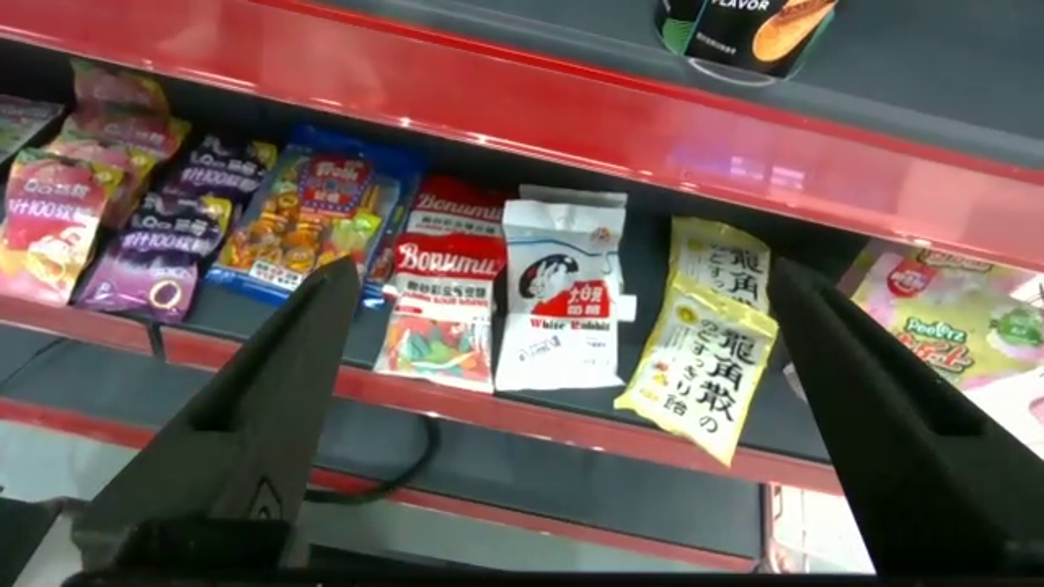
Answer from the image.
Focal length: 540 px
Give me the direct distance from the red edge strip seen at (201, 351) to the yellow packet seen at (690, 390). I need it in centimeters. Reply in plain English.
I'd say 53.2 centimetres.

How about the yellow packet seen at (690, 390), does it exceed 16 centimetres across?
No.

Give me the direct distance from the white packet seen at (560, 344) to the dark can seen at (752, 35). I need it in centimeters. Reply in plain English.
I'd say 41.6 centimetres.

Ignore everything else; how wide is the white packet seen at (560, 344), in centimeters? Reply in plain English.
My estimate is 12.5 centimetres.

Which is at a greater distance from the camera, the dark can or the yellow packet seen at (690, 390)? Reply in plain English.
The yellow packet is further.

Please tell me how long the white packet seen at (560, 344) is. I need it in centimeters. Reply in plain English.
21.4 centimetres, roughly.

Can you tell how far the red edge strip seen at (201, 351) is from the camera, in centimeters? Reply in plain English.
Estimated at 57.5 centimetres.

